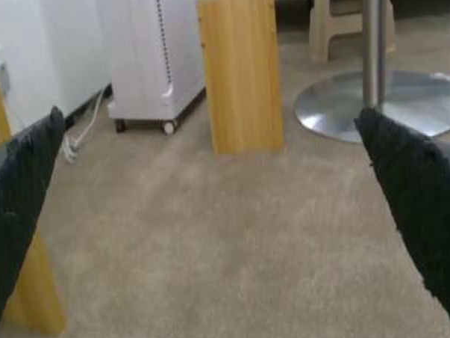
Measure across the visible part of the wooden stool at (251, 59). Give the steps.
True size ≈ 22.1 cm
Edge pixels: (204, 64), (278, 57)
Size in pixels = sqrt((278 - 204)^2 + (64 - 57)^2) = 74 px
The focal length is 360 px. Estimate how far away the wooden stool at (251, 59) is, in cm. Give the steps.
Distance from the camera = focal length * true size / size in pixels = 360 * 22.1 / 74 = 107.5 cm
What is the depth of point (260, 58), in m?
1.077
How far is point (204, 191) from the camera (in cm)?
104.6
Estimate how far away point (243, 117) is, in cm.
113.8
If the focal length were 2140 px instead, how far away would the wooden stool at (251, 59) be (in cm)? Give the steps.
Distance from the camera = focal length * true size / size in pixels = 2140 * 22.1 / 74 = 639.1 cm
